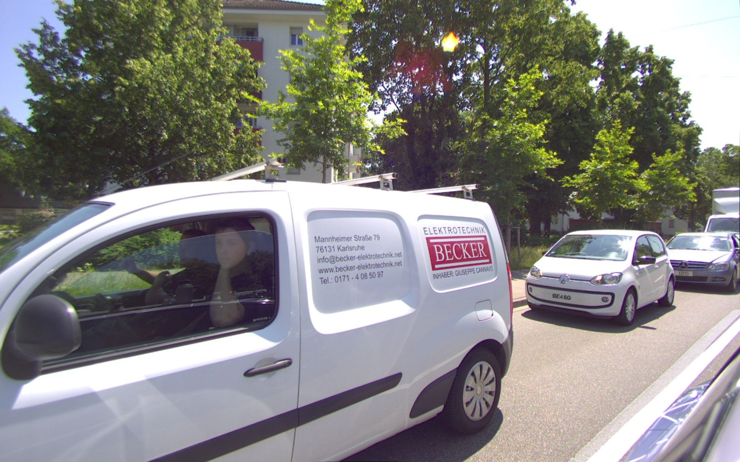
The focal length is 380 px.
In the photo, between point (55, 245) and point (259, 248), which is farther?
point (259, 248)

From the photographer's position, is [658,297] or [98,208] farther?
[658,297]

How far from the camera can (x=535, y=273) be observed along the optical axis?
275 inches

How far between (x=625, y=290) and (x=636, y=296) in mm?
441

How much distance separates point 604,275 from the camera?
6.09m

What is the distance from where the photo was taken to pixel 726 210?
16.8 meters

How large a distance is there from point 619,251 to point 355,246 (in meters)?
6.99

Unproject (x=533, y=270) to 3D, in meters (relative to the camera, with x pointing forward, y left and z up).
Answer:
(6.89, -3.04, -0.77)

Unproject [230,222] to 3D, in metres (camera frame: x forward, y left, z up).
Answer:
(2.01, 0.71, 0.02)

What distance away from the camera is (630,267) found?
607 centimetres

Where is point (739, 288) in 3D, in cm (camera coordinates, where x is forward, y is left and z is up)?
(935, -915, -145)

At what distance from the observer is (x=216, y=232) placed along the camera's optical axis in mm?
1721

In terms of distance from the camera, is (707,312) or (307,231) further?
(707,312)

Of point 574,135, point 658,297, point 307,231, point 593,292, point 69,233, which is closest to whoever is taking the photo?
point 69,233

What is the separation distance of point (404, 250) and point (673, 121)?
137 ft

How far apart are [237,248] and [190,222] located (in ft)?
1.14

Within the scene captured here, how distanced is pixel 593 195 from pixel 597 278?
1390 cm

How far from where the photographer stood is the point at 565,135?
2384 cm

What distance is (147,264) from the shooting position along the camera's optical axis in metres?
2.71

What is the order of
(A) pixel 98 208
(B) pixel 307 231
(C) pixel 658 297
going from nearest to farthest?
(A) pixel 98 208 → (B) pixel 307 231 → (C) pixel 658 297

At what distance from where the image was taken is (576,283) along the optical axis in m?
6.13

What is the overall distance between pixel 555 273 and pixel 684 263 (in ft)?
19.4

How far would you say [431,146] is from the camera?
50.6 feet
